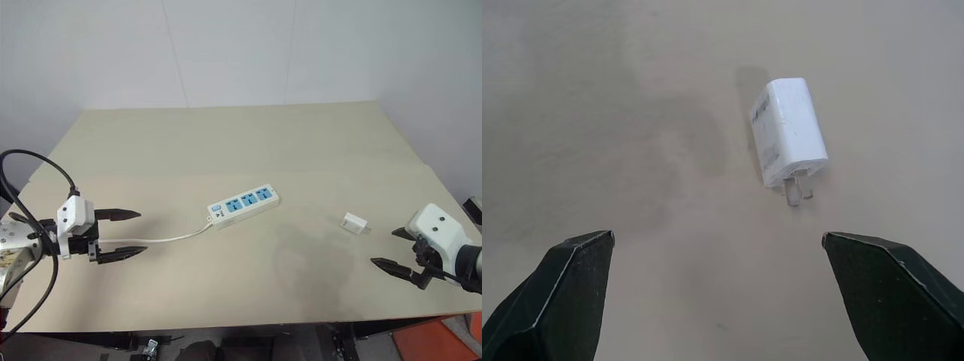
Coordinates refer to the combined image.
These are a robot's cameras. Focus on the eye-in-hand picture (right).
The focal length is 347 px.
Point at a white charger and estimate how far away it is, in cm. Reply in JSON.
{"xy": [789, 131], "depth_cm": 16.4}
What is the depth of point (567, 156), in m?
0.180
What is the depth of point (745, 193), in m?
0.195
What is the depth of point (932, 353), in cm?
6.3
